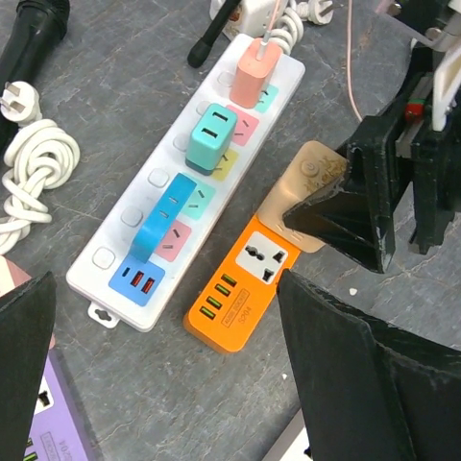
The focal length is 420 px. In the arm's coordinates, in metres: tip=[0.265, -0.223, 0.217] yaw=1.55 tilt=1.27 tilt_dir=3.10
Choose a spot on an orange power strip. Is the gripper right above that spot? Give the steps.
Orange power strip: at (228, 309)
Where the gripper would land: (159, 349)
Gap right in the picture ≈ 0.052 m
Gap up in the picture ≈ 0.026 m
Picture right, in the arm's axes = (cos(yaw), sin(yaw)) = (cos(1.55), sin(1.55)) = (0.021, 1.000)
Picture up, in the arm's axes = (-sin(yaw), cos(yaw)) = (-1.000, 0.021)
Move = gap right * picture right + gap up * picture up = 0.052 * (0.021, 1.000) + 0.026 * (-1.000, 0.021) = (-0.025, 0.053) m
Goal = tip + move = (0.265, -0.223) + (-0.025, 0.053) = (0.240, -0.170) m
Distance to move = sqrt((-0.025)^2 + 0.053^2) = 0.059 m
Lined up (within 0.02 m)? 0.059 >= 0.02, so no
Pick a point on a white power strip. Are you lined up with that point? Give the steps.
White power strip: at (97, 268)
Where the gripper would land: (159, 349)
Gap right in the picture ≈ -0.049 m
Gap up in the picture ≈ 0.058 m
Picture right, in the arm's axes = (cos(yaw), sin(yaw)) = (cos(1.55), sin(1.55)) = (0.021, 1.000)
Picture up, in the arm's axes = (-sin(yaw), cos(yaw)) = (-1.000, 0.021)
Move = gap right * picture right + gap up * picture up = -0.049 * (0.021, 1.000) + 0.058 * (-1.000, 0.021) = (-0.059, -0.048) m
Goal = tip + move = (0.265, -0.223) + (-0.059, -0.048) = (0.206, -0.271) m
Distance to move = sqrt((-0.059)^2 + (-0.048)^2) = 0.076 m
Lined up (within 0.02 m)? 0.076 >= 0.02, so no
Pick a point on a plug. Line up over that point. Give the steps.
Plug: at (18, 101)
Where the gripper would land: (159, 349)
Gap right in the picture ≈ -0.121 m
Gap up in the picture ≈ 0.196 m
Picture right, in the arm's axes = (cos(yaw), sin(yaw)) = (cos(1.55), sin(1.55)) = (0.021, 1.000)
Picture up, in the arm's axes = (-sin(yaw), cos(yaw)) = (-1.000, 0.021)
Move = gap right * picture right + gap up * picture up = -0.121 * (0.021, 1.000) + 0.196 * (-1.000, 0.021) = (-0.199, -0.117) m
Goal = tip + move = (0.265, -0.223) + (-0.199, -0.117) = (0.066, -0.340) m
Distance to move = sqrt((-0.199)^2 + (-0.117)^2) = 0.231 m
Already lined up (within 0.02 m)? 0.231 >= 0.02, so no
